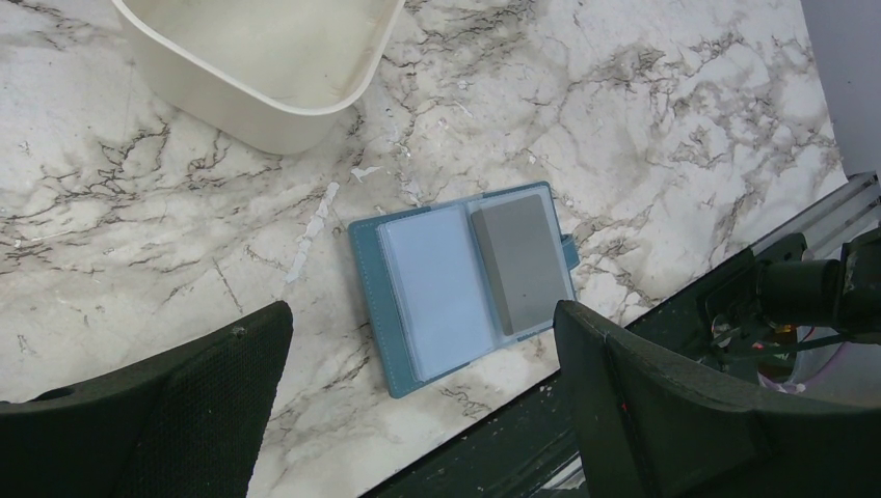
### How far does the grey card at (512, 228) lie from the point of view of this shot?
Around 29.8 centimeters

